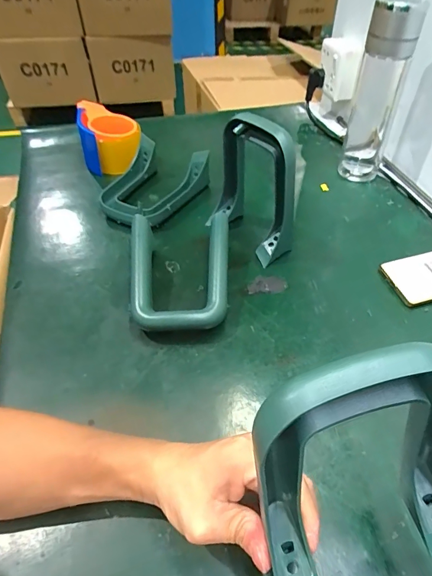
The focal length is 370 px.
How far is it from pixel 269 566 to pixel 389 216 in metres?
0.516

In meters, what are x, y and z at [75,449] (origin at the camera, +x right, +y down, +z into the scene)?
(-0.105, 0.122, 0.278)

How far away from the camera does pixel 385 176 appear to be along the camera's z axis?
647 millimetres

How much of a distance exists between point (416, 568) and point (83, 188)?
66.5 centimetres

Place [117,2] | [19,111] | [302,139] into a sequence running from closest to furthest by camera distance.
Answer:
1. [302,139]
2. [117,2]
3. [19,111]

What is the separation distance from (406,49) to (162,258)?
1.439ft

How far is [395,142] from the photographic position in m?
0.634

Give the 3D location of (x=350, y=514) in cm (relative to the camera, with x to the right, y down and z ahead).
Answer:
(11.2, 18.8, 28.6)

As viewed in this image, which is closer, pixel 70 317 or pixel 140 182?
pixel 70 317

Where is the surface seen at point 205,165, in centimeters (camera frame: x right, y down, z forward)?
(-1.4, -19.6, 61.3)

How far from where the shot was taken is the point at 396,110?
1.948ft

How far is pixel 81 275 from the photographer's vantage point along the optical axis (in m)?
0.505

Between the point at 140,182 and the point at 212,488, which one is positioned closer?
the point at 212,488

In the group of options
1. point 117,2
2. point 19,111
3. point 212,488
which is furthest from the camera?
point 19,111

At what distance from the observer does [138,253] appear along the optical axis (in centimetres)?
46.5

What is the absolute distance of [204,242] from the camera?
54.0 centimetres

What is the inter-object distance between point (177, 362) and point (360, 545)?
0.236 m

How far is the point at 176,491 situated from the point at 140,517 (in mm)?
78

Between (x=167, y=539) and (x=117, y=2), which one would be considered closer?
(x=167, y=539)

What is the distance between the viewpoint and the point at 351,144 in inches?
25.49

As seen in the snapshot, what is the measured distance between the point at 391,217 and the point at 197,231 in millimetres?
303

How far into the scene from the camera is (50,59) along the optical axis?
2.075 m

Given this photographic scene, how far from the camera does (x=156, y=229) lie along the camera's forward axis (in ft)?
1.840
